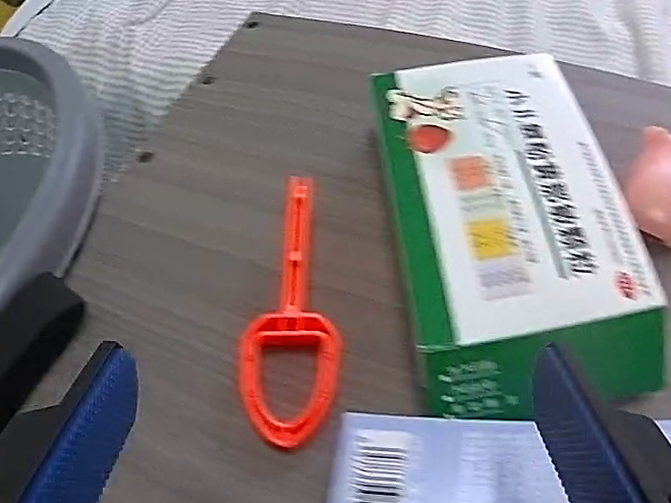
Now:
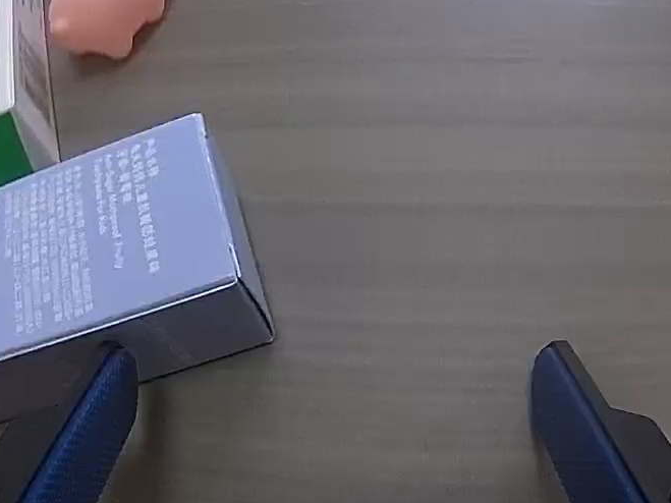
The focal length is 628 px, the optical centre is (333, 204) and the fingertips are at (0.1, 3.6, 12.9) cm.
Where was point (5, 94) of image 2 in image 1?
[654, 287]
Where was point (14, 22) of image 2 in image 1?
[619, 199]
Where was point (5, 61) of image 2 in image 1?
[638, 248]
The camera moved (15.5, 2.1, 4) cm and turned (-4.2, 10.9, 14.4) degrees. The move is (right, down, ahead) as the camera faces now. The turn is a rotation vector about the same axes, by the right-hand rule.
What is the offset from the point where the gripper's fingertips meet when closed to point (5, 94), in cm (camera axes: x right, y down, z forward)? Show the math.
Match in image 1: (654, 287)
Lens distortion: too large to triangulate
Depth ≈ 15.1 cm
Right of the camera ≈ -8.8 cm
Down from the camera ≈ -3.0 cm
From the fingertips = (right, down, depth) - fingertips = (-8.8, -3.0, 15.1) - (0.1, 3.6, 12.9) = (-8.9, -6.6, 2.2) cm
Would closing now pinch that exact spot? no
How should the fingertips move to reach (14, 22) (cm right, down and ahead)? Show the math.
Match in image 1: (619, 199)
Lens distortion: too large to triangulate
Depth ≈ 17.2 cm
Right of the camera ≈ -10.0 cm
Down from the camera ≈ -5.7 cm
From the fingertips = (right, down, depth) - fingertips = (-10.0, -5.7, 17.2) - (0.1, 3.6, 12.9) = (-10.1, -9.3, 4.3) cm
Would closing now pinch that exact spot? no
